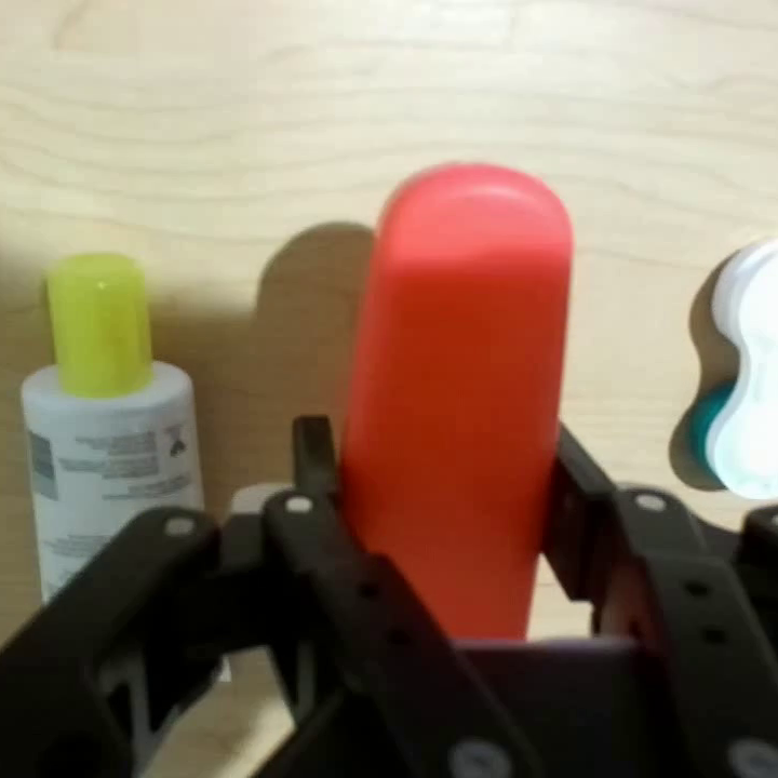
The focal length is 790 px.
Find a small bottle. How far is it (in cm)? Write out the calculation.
Location: (107, 401)
Opposite edges: (26, 431), (194, 414)
Size in the image = sqrt((194 - 26)^2 + (431 - 414)^2) = 169 px
Real size ≈ 3.9 cm
Distance = focal length * real size / size in the image = 790 * 3.9 / 169 = 18.2 cm
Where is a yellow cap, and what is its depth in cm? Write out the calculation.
Location: (97, 298)
Opposite edges: (92, 254), (108, 397)
Size in the image = sqrt((108 - 92)^2 + (397 - 254)^2) = 144 px
Real size ≈ 3.3 cm
Distance = focal length * real size / size in the image = 790 * 3.3 / 144 = 18.1 cm
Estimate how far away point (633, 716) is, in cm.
8.5
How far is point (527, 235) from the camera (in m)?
0.139
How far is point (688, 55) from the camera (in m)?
0.184
